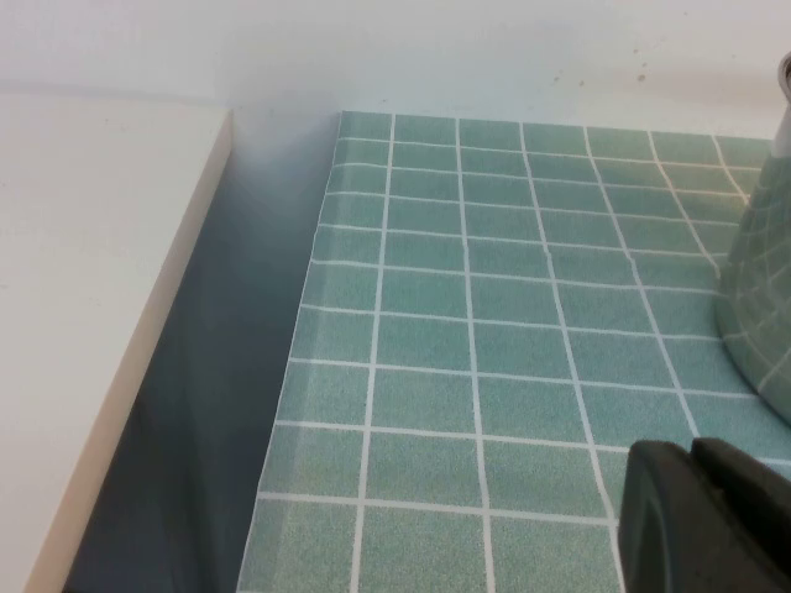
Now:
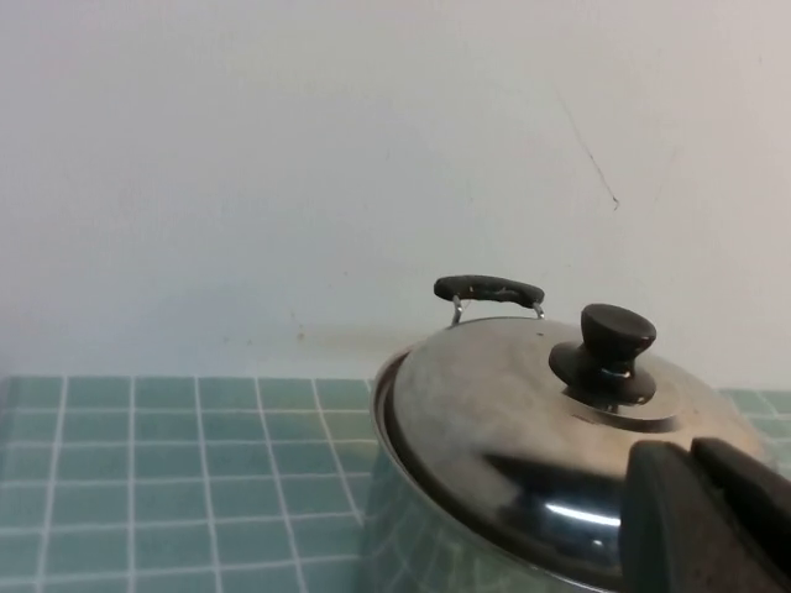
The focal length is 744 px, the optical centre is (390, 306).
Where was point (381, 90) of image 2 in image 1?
out of view
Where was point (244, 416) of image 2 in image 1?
[572, 160]
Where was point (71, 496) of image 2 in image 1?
[406, 208]
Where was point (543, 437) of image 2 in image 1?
out of view
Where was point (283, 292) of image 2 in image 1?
[626, 21]
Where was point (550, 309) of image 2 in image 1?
out of view
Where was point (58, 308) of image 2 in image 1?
[390, 36]
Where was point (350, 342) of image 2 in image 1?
[697, 91]
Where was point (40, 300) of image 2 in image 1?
[374, 27]
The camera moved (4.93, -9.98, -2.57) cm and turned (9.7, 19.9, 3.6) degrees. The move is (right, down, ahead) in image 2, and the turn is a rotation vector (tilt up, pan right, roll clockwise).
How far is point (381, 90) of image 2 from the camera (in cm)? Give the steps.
In image 1: out of view, so can't triangulate
Estimated depth ≈ 55.6 cm
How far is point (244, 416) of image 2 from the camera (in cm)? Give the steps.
In image 1: (572, 160)
Lens distortion: small
Without the rotation = (572, 160) rotated by (-9.7, -19.9, -3.6) degrees = (303, 288)
Shift in y = 288 - 416 = -128 px
Pixels from centre = 288 - 306 = -18 px
Depth = (focal length · move down - pixels from centre · move ahead) / shift = (744 · (-9.98) - (-18) · (-2.57)) / (-128) = (-7425.12 - 46.26) / (-128) = -7471.38 / (-128) = 58.4 cm
